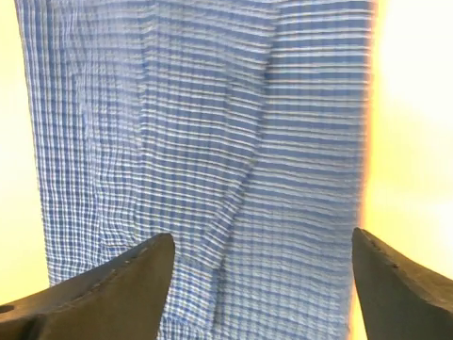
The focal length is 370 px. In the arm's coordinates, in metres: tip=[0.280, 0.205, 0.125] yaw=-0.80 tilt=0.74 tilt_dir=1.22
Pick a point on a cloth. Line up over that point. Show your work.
Cloth: pixel (196, 88)
Spot straight below the gripper: (318, 194)
Offset right in the picture ≈ -0.075 m
Offset up in the picture ≈ 0.065 m
Picture right, in the arm's axes = (cos(yaw), sin(yaw)) = (cos(-0.80), sin(-0.80)) = (0.697, -0.717)
Picture up, in the arm's axes = (-sin(yaw), cos(yaw)) = (0.717, 0.697)
Move = offset right · picture right + offset up · picture up = -0.075 · (0.697, -0.717) + 0.065 · (0.717, 0.697) = (-0.006, 0.099) m
Goal = tip + move = (0.280, 0.205) + (-0.006, 0.099) = (0.274, 0.304) m
Distance to move = √((-0.006)² + 0.099²) = 0.099 m
Lined up before moving (within 0.02 m)? 0.099 ≥ 0.02, so no
